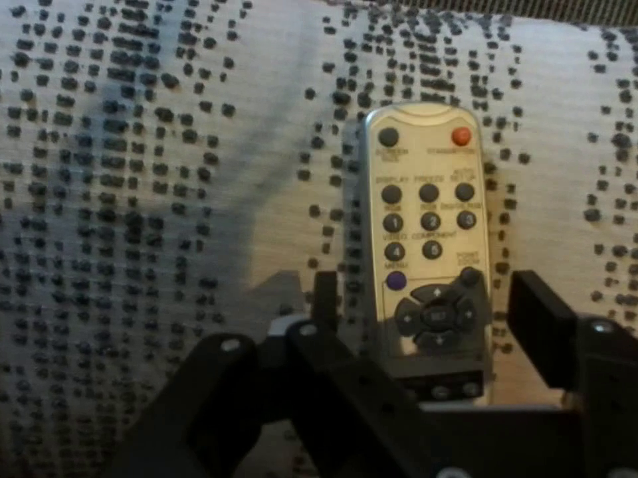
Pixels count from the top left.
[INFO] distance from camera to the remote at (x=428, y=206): 183 millimetres
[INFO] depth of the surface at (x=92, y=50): 189 millimetres
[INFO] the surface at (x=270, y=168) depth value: 188 millimetres
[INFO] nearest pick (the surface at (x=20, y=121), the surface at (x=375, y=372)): the surface at (x=375, y=372)
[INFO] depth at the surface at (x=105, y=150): 186 millimetres
